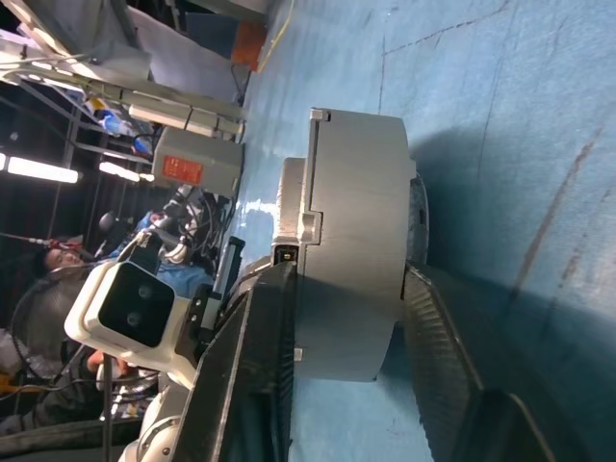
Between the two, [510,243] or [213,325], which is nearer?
[510,243]

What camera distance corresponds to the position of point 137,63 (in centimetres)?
77.9

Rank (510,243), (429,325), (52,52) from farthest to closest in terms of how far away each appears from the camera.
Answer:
(52,52) > (510,243) > (429,325)

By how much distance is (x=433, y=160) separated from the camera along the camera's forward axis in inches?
5.28

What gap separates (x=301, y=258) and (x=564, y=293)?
0.057m

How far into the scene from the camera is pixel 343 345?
99mm

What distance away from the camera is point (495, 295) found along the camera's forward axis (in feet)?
0.314

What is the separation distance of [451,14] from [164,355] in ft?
0.700

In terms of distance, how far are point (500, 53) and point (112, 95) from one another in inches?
34.25

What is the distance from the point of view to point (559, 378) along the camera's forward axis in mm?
77

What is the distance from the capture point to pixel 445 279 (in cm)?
7.9

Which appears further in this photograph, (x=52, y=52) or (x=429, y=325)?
(x=52, y=52)

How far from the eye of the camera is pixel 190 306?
0.225 metres

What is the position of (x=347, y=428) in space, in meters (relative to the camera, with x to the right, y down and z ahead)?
(0.017, 0.078, 0.149)

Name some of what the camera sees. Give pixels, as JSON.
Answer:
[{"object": "person", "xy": [58, 260]}]

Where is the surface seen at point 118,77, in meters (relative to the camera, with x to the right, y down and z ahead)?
(-0.384, -0.320, 0.776)

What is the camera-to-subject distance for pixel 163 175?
2.255 feet
